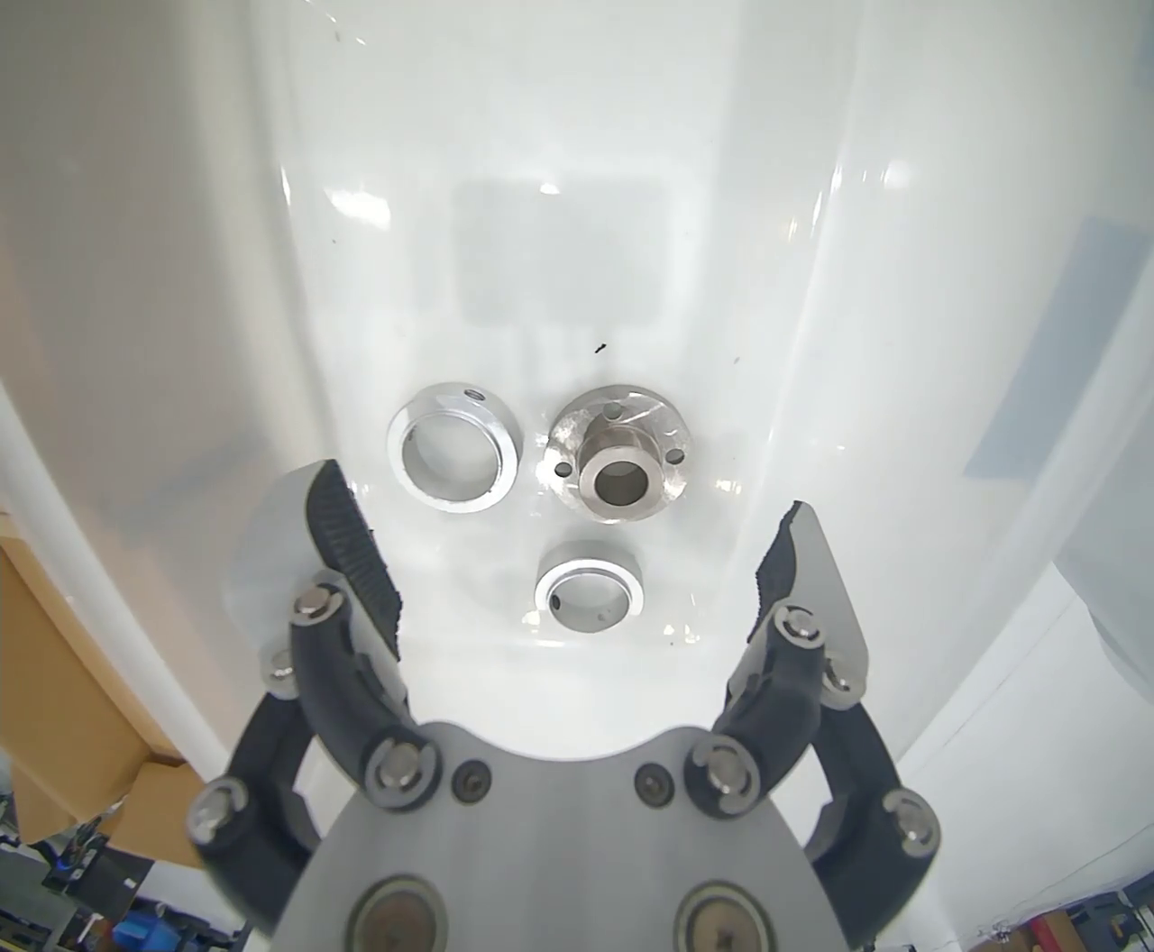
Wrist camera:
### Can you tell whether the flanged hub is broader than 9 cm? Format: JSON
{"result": false}

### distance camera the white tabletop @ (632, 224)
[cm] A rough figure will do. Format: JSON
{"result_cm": 13}

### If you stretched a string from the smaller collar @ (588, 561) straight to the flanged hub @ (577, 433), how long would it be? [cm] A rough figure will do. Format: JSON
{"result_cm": 6}

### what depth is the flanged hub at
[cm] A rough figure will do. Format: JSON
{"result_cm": 16}

